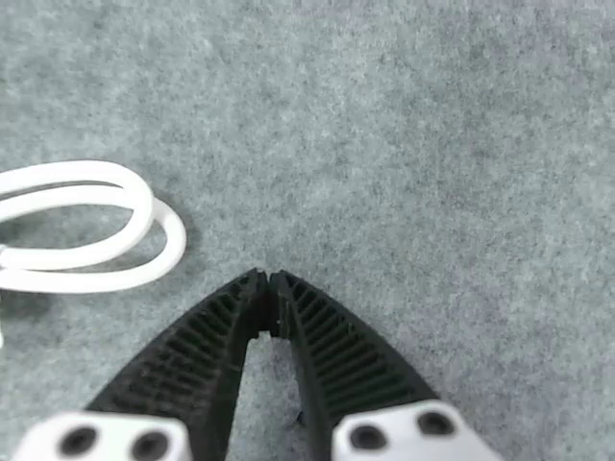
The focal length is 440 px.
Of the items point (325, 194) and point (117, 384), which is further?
point (325, 194)

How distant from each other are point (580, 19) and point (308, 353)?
157mm

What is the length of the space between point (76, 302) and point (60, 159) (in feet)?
0.139

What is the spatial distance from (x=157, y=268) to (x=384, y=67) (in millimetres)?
98

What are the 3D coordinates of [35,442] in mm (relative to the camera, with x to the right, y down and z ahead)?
(-42, 34, 68)

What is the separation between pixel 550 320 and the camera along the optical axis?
149mm

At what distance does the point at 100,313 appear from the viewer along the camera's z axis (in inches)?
5.12

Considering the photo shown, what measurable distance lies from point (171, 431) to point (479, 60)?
0.147 metres

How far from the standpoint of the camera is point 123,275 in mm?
119

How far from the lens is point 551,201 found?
0.152 meters

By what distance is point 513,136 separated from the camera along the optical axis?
0.498ft

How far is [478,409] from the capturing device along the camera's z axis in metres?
0.144

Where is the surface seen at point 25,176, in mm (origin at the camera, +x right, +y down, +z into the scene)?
(-76, -14, 120)

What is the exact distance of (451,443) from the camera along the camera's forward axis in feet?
0.228

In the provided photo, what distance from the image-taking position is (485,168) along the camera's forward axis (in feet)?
0.491

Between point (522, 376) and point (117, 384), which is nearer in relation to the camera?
point (117, 384)
